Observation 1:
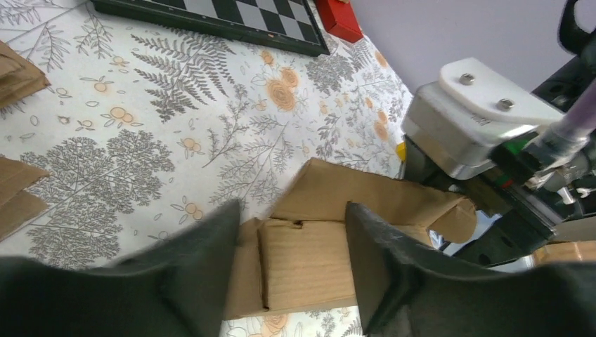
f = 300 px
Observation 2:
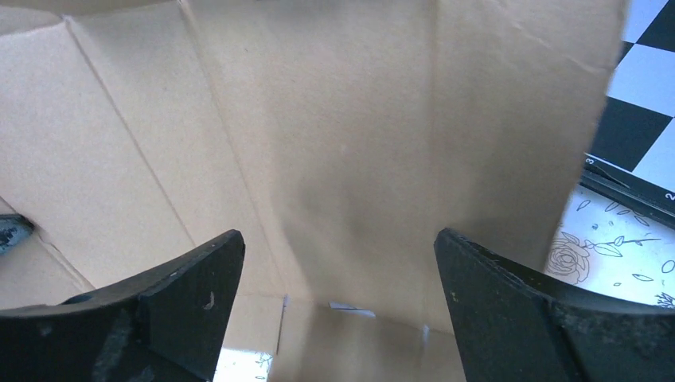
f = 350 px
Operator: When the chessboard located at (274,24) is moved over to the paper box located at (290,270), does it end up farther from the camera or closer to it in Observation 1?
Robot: Closer
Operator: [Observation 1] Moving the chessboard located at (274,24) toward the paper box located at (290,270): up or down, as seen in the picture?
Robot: Down
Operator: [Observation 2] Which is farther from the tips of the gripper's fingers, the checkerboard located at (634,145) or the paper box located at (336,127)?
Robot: The checkerboard
